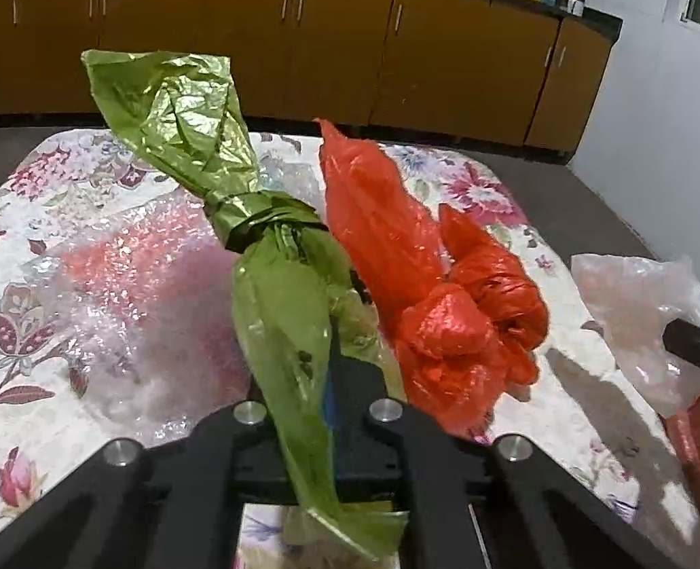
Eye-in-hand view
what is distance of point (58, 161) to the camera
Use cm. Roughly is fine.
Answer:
34 cm
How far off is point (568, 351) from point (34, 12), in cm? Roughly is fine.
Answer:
190 cm
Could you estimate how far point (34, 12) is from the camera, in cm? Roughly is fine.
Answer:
101 cm
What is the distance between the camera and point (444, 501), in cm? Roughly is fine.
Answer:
6 cm
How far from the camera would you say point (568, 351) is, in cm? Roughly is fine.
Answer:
28 cm
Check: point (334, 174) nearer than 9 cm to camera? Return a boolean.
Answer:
false
